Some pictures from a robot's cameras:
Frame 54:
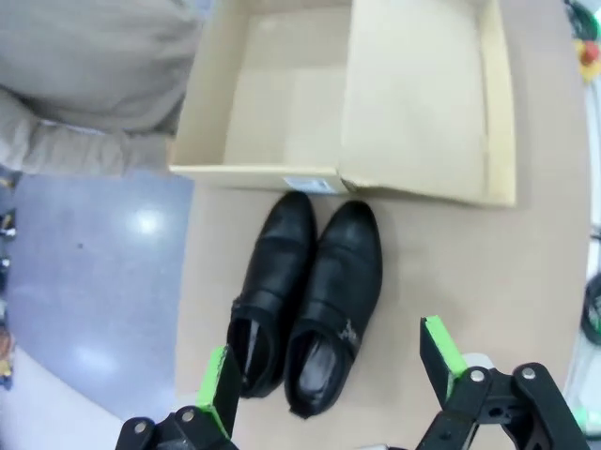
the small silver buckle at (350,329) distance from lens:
370 millimetres
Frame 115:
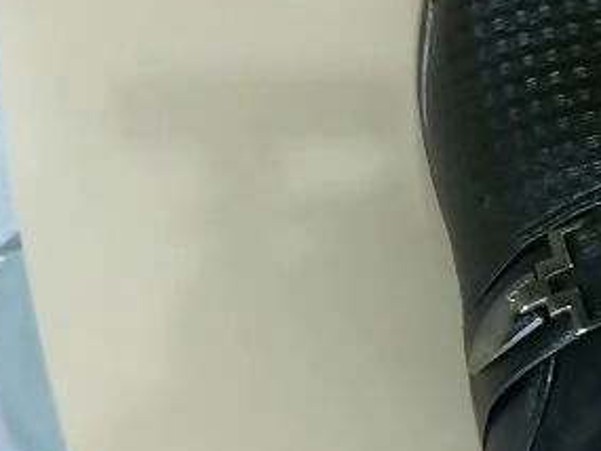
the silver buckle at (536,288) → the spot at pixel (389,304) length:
79 millimetres
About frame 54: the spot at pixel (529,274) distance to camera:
374 millimetres
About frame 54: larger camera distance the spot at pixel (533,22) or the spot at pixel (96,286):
The spot at pixel (96,286)
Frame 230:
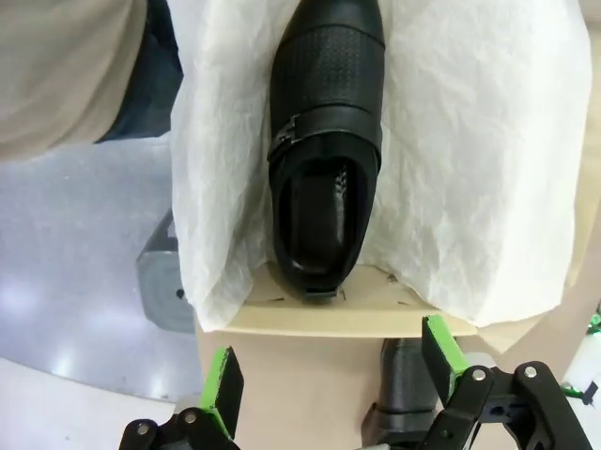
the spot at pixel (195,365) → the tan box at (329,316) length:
1398 millimetres
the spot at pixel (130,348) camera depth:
1407 millimetres
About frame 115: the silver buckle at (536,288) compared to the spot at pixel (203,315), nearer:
The silver buckle at (536,288)
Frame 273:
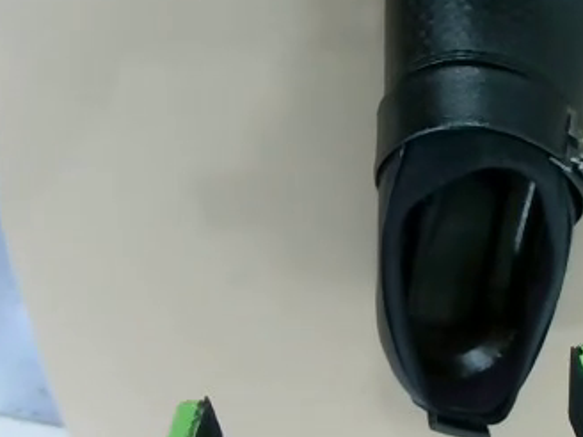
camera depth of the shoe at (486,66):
195 millimetres
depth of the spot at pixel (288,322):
338 millimetres
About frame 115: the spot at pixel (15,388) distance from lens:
753 millimetres
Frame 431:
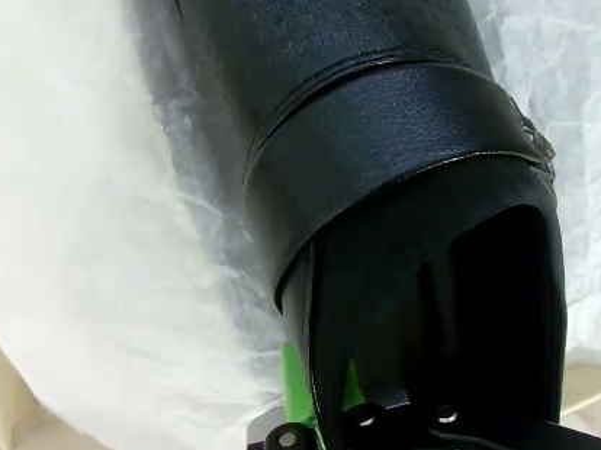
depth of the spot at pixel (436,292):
132 millimetres
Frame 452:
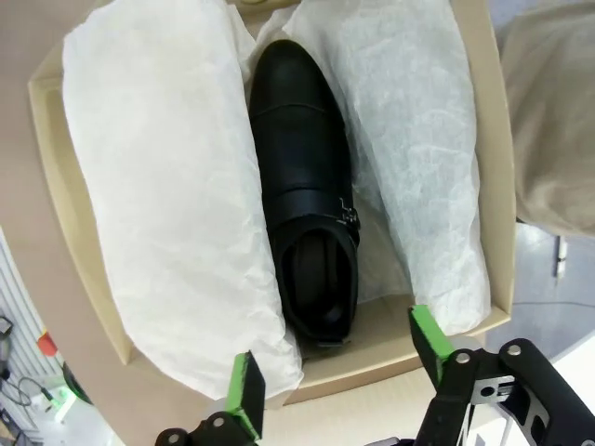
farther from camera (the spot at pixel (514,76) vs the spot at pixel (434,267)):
The spot at pixel (514,76)
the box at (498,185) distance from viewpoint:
238 millimetres
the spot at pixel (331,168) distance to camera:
245 millimetres
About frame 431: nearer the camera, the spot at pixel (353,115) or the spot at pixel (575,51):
The spot at pixel (353,115)
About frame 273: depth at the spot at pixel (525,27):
201 millimetres
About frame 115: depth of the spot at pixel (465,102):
181 millimetres
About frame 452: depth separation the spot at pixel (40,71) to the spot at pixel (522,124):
71 millimetres
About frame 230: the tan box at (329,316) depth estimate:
249 millimetres
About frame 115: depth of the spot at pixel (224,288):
227 millimetres
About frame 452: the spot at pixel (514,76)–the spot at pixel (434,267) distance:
268 millimetres
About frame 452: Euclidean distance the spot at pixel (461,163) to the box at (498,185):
38 millimetres
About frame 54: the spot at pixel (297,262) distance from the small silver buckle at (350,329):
106 millimetres
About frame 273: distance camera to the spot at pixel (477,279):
260 millimetres
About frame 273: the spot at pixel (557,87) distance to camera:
204 millimetres
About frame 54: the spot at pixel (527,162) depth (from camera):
379 millimetres
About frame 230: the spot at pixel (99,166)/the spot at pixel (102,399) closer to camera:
The spot at pixel (99,166)
